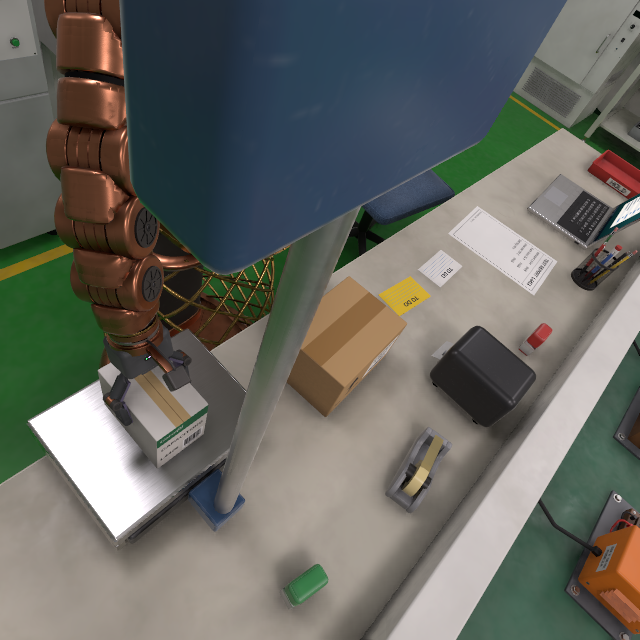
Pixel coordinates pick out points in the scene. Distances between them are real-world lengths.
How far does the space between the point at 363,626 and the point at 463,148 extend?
2.459ft

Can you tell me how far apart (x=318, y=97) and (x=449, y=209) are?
1419 millimetres

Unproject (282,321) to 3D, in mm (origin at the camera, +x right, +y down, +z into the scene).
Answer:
(-27, 1, 345)

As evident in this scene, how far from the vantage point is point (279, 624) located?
2.382 ft

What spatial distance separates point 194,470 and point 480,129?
0.649 meters

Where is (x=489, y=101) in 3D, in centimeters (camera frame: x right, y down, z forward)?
(9.1, -11.7, 25.8)

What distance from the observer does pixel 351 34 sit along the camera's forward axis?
5.32 inches

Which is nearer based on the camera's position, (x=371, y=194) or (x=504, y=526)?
(x=371, y=194)

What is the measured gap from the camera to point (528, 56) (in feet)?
0.830

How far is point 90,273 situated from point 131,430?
0.302m

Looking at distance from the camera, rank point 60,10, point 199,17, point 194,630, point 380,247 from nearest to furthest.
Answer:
point 199,17, point 60,10, point 194,630, point 380,247

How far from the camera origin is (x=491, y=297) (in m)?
1.290

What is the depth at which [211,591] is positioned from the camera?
0.728m

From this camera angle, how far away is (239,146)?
0.139 metres

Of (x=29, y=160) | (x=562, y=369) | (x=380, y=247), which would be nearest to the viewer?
(x=562, y=369)

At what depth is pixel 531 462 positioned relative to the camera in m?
0.882

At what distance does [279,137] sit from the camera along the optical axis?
0.144 m

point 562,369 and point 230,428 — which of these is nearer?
point 230,428

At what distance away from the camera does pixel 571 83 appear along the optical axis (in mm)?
3727

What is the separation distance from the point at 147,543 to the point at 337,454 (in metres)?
0.356

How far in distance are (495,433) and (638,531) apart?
292 mm

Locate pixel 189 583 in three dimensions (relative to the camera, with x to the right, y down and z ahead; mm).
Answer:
(-198, 399, 727)

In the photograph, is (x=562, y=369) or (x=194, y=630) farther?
(x=562, y=369)
